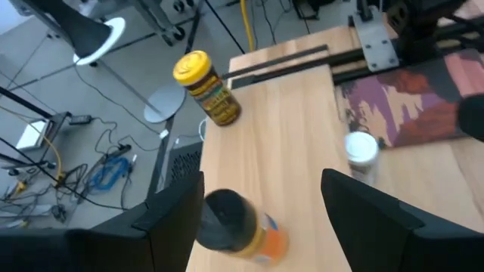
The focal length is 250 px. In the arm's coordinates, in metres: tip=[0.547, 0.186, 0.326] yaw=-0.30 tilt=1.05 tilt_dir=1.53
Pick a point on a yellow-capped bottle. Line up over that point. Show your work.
Yellow-capped bottle: at (195, 75)
Going straight down, the gripper lands at: (328, 255)
Offset right in the image ~ -0.098 m
Offset up in the image ~ 0.184 m
Image right, in the arm's axes = (cos(yaw), sin(yaw)) = (cos(-0.30), sin(-0.30)) = (0.955, -0.296)
Image up, in the arm's axes = (-sin(yaw), cos(yaw)) = (0.296, 0.955)
Move = offset right * image right + offset up * image up = -0.098 * (0.955, -0.296) + 0.184 * (0.296, 0.955) = (-0.039, 0.205) m
Goal = tip + move = (0.547, 0.186) + (-0.039, 0.205) = (0.508, 0.391) m
Distance to move = sqrt((-0.039)**2 + 0.205**2) = 0.209 m
Lined up to begin with (within 0.02 m)? 0.209 >= 0.02, so no
